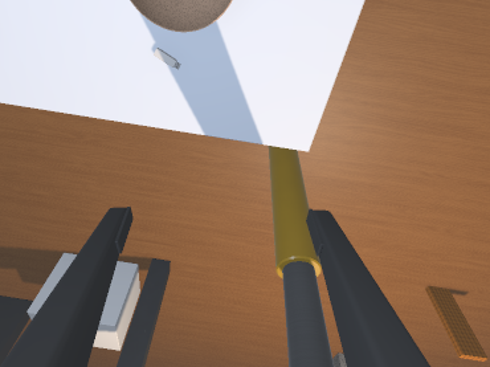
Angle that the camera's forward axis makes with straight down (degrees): 40
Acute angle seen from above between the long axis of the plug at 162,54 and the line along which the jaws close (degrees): 32
